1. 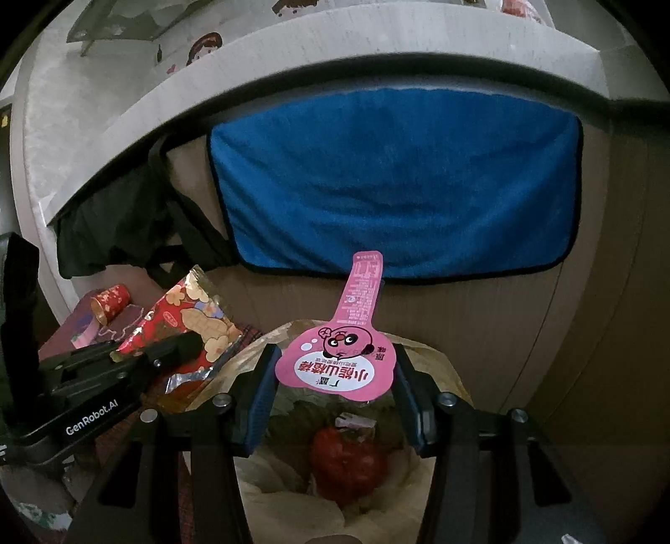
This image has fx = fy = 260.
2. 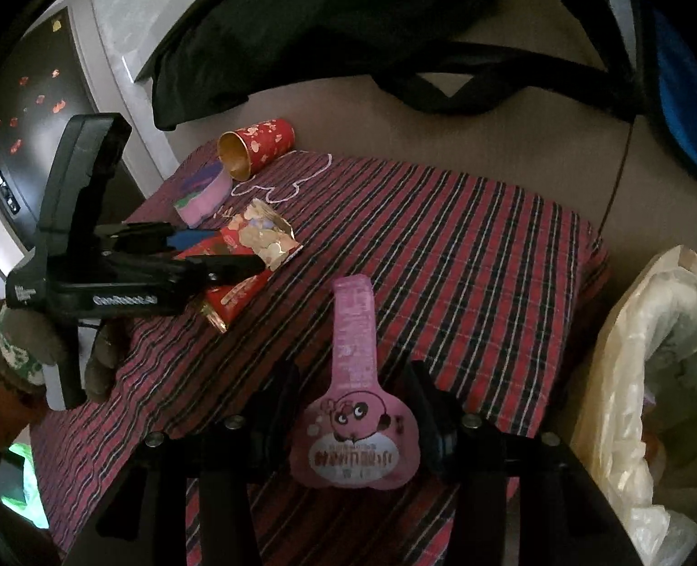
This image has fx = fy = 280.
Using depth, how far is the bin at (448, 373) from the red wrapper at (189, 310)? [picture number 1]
9.1in
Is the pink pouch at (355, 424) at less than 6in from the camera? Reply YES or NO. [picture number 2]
YES
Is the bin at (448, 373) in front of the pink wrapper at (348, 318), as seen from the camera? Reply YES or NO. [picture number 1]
NO
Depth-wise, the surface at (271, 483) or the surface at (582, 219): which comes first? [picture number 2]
the surface at (271, 483)
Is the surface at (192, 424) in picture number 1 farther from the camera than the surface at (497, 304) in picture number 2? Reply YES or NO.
NO
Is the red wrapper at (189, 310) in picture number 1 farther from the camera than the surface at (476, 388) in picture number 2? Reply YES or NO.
YES
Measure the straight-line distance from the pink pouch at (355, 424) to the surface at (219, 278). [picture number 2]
4.3in
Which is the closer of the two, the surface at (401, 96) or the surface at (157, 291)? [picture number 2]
the surface at (157, 291)
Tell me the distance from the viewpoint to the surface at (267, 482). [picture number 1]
6.9in
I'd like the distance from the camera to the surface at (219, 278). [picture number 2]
5.8in
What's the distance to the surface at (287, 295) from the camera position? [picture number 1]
11.5in
